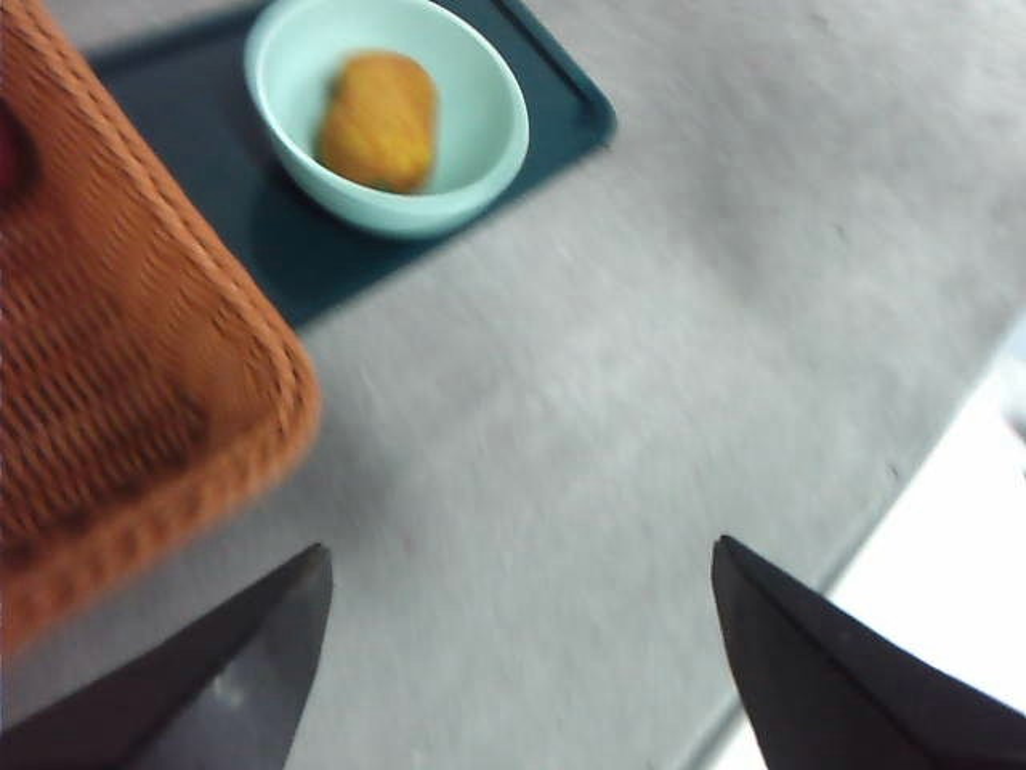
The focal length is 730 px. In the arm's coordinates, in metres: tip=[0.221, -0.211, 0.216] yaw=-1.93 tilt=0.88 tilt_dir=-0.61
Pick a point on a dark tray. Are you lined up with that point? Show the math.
Dark tray: pixel (180, 84)
Going straight down, the gripper lands at: (390, 682)
Error right in the image ~ -0.124 m
Error up in the image ~ 0.263 m
Image right, in the arm's axes = (cos(yaw), sin(yaw)) = (cos(-1.93), sin(-1.93)) = (-0.352, -0.936)
Image up, in the arm's axes = (-sin(yaw), cos(yaw)) = (0.936, -0.352)
Move = error right * image right + error up * image up = -0.124 * (-0.352, -0.936) + 0.263 * (0.936, -0.352) = (0.290, 0.023) m
New position = tip + move = (0.221, -0.211) + (0.290, 0.023) = (0.511, -0.188) m
Length of the move = sqrt(0.290**2 + 0.023**2) = 0.291 m
Lined up (within 0.02 m)? 0.291 >= 0.02, so no
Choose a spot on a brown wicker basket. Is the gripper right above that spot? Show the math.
Brown wicker basket: pixel (162, 400)
Going straight down, the gripper lands at: (390, 682)
Error right in the image ~ -0.100 m
Error up in the image ~ 0.099 m
Image right, in the arm's axes = (cos(yaw), sin(yaw)) = (cos(-1.93), sin(-1.93)) = (-0.352, -0.936)
Image up, in the arm's axes = (-sin(yaw), cos(yaw)) = (0.936, -0.352)
Move = error right * image right + error up * image up = -0.100 * (-0.352, -0.936) + 0.099 * (0.936, -0.352) = (0.128, 0.059) m
New position = tip + move = (0.221, -0.211) + (0.128, 0.059) = (0.349, -0.152) m
Length of the move = sqrt(0.128**2 + 0.059**2) = 0.141 m
Lined up (within 0.02 m)? 0.141 >= 0.02, so no
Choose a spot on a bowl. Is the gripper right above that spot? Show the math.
Bowl: pixel (300, 40)
Going straight down, the gripper lands at: (390, 682)
Error right in the image ~ -0.070 m
Error up in the image ~ 0.265 m
Image right, in the arm's axes = (cos(yaw), sin(yaw)) = (cos(-1.93), sin(-1.93)) = (-0.352, -0.936)
Image up, in the arm's axes = (-sin(yaw), cos(yaw)) = (0.936, -0.352)
Move = error right * image right + error up * image up = -0.070 * (-0.352, -0.936) + 0.265 * (0.936, -0.352) = (0.273, -0.028) m
New position = tip + move = (0.221, -0.211) + (0.273, -0.028) = (0.494, -0.239) m
Length of the move = sqrt(0.273**2 + (-0.028)**2) = 0.274 m
Lined up (within 0.02 m)? 0.274 >= 0.02, so no
